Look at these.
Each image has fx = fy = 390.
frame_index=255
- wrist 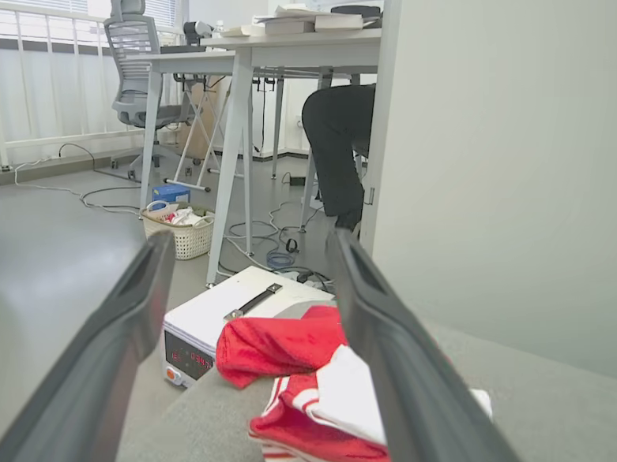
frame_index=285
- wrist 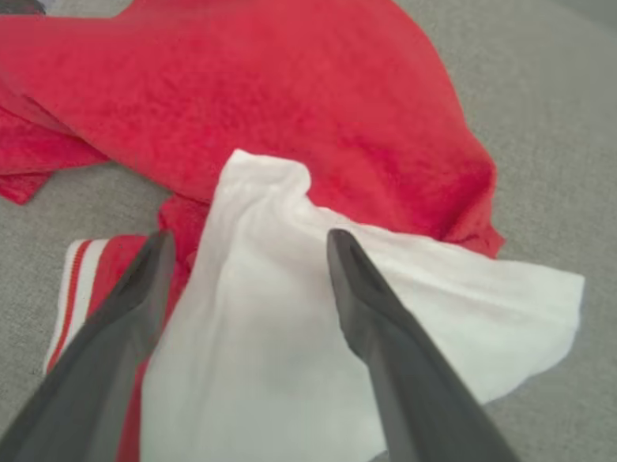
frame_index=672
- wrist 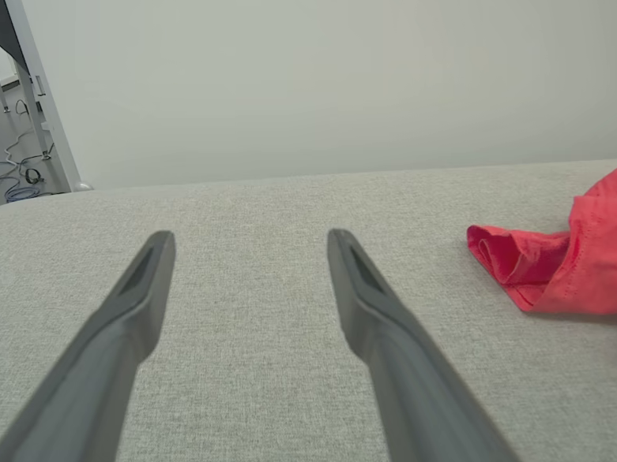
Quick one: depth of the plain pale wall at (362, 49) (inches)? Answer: In this image, the depth of the plain pale wall at (362, 49) is roughly 23.5 inches.
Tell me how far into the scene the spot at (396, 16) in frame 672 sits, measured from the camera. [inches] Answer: Relative to the camera, the spot at (396, 16) in frame 672 sits at a depth of 22.6 inches.
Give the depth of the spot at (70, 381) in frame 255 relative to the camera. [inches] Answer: The camera sees the spot at (70, 381) in frame 255 at a depth of 2.3 inches.
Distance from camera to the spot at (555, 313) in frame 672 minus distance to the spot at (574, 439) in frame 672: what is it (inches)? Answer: The distance from the camera to the spot at (555, 313) in frame 672 minus the distance to the spot at (574, 439) in frame 672 comes out to 2.6 inches.
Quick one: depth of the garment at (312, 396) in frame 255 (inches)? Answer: The distance between the camera and the garment at (312, 396) in frame 255 comes out to 10.6 inches.
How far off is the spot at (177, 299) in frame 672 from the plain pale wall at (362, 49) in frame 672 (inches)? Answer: The 3D distance between the plain pale wall at (362, 49) in frame 672 and the spot at (177, 299) in frame 672 comes to 19.5 inches.
